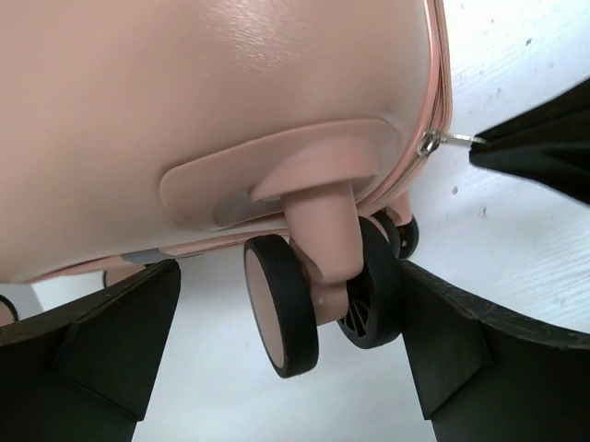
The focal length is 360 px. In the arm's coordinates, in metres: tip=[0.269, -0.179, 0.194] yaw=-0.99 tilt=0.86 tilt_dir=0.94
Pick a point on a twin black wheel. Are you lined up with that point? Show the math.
Twin black wheel: at (277, 308)
Spot straight below the gripper: (283, 265)
Gap right in the image ≈ 0.010 m
Gap up in the image ≈ -0.008 m
Image right, in the arm's axes = (cos(yaw), sin(yaw)) = (cos(-0.99), sin(-0.99)) = (0.549, -0.836)
Image up, in the arm's axes = (-sin(yaw), cos(yaw)) = (0.836, 0.549)
Move = gap right * image right + gap up * image up = 0.010 * (0.549, -0.836) + (-0.008) * (0.836, 0.549) = (-0.001, -0.013) m
Goal = tip + move = (0.269, -0.179) + (-0.001, -0.013) = (0.268, -0.192) m
Distance to move = sqrt((-0.001)^2 + (-0.013)^2) = 0.013 m
Lined up (within 0.02 m)? 0.013 < 0.02, so yes
